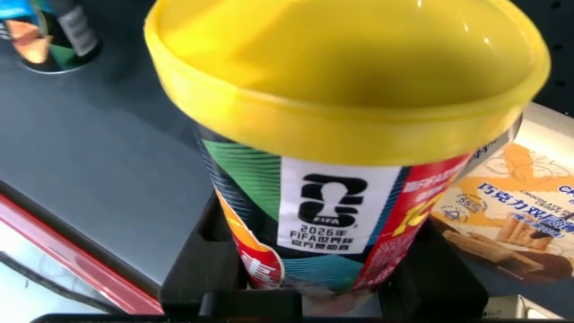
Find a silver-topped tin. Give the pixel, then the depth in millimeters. The camera can't see the silver-topped tin from here.
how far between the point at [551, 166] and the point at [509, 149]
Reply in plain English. Around 22mm, point to point.
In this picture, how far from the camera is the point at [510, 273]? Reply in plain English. About 248mm.
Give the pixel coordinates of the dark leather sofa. There isn't a dark leather sofa in this view.
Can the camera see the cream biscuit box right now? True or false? true
